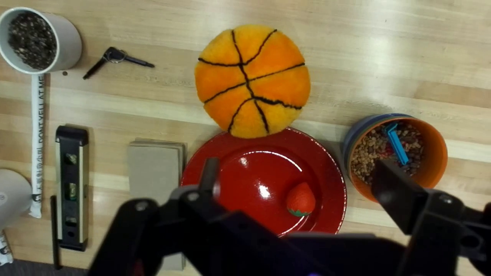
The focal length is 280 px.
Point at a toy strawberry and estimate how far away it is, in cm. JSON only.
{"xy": [301, 199], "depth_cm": 41.5}
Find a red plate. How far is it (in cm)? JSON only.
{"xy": [246, 172], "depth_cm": 43.5}
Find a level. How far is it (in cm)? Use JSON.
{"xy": [71, 188], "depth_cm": 44.6}
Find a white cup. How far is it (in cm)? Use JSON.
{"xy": [69, 41], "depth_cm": 36.4}
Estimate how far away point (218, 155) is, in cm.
41.4
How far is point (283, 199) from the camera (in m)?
0.445
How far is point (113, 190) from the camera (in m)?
0.458
